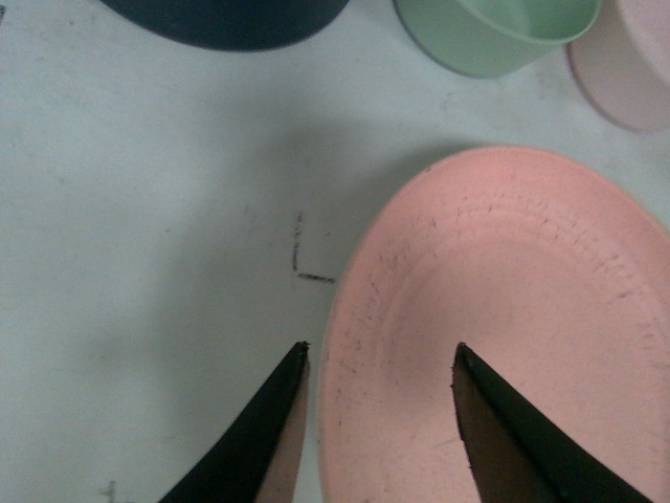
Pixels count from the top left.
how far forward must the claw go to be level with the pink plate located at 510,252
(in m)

0.108 m.

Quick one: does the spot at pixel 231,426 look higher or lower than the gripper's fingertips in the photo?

Lower.

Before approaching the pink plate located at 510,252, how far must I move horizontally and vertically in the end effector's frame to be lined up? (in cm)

Right 8.1 cm, down 3.4 cm.

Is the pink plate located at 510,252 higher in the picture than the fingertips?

Yes.

